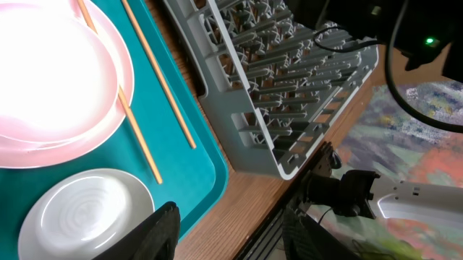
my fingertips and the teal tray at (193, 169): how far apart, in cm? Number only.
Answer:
27.6
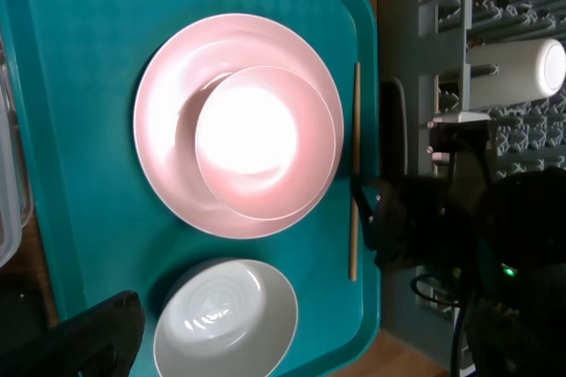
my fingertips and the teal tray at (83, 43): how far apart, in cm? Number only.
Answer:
25.2
